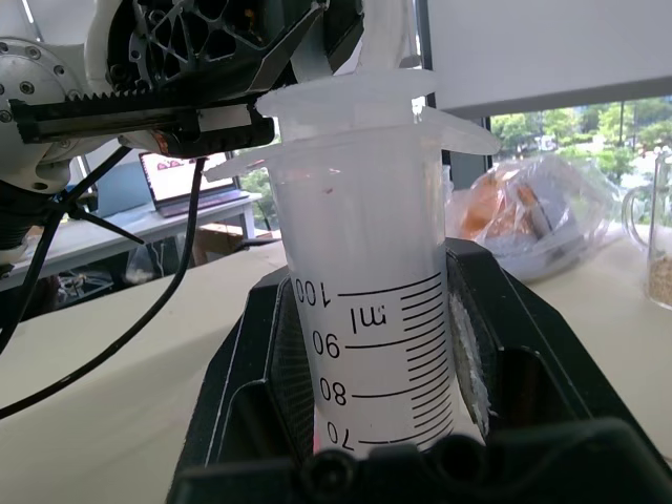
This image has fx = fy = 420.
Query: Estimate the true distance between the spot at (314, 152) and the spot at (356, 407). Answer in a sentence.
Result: The vector from the spot at (314, 152) to the spot at (356, 407) has a length of 5 cm.
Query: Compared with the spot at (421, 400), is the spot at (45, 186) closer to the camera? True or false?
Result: False.
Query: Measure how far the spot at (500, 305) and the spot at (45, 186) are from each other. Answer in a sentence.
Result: The distance from the spot at (500, 305) to the spot at (45, 186) is 23 cm.
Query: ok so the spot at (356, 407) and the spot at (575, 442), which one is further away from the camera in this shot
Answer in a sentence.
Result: Of the spot at (356, 407) and the spot at (575, 442), the one sitting further away is the spot at (356, 407).
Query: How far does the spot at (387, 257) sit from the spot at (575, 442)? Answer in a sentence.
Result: A straight line from the spot at (575, 442) to the spot at (387, 257) would be 4 cm long.
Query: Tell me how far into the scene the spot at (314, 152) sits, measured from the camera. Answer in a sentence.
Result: The picture puts the spot at (314, 152) at a depth of 7 cm.
